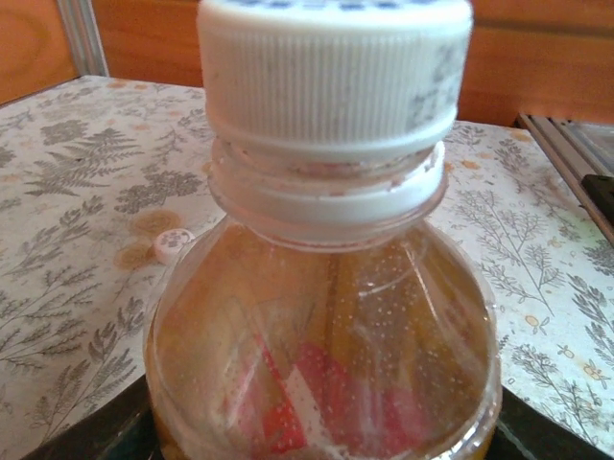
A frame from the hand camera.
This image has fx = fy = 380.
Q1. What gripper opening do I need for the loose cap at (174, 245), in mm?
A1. 29

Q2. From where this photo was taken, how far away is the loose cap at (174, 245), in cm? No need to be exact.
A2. 27

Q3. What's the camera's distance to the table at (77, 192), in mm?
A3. 340

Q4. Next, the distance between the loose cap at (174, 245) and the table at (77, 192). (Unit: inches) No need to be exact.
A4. 6

